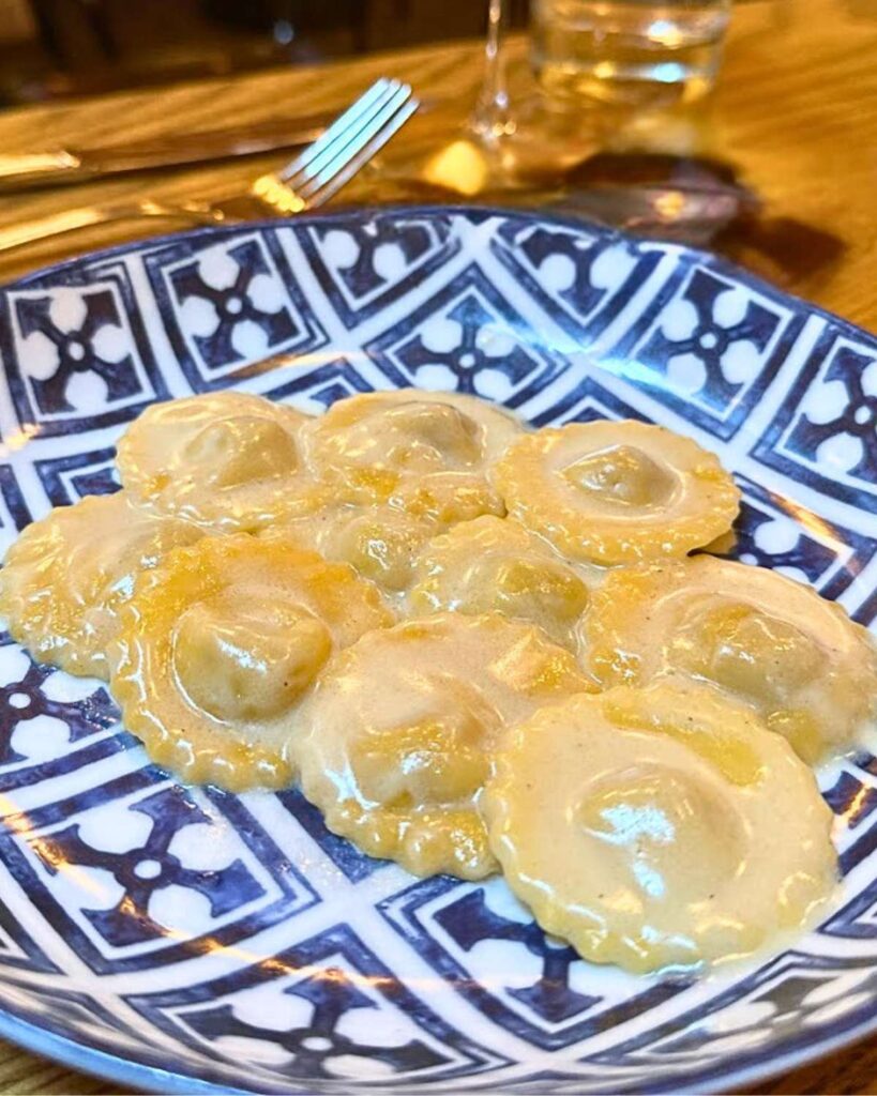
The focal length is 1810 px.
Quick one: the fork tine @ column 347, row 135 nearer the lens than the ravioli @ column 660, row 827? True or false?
false

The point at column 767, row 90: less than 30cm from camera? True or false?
false

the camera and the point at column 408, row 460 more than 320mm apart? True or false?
true

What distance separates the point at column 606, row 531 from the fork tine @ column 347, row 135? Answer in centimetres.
~18.0cm

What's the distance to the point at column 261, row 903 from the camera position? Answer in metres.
~0.352m

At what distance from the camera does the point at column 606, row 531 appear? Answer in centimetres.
~41.4cm

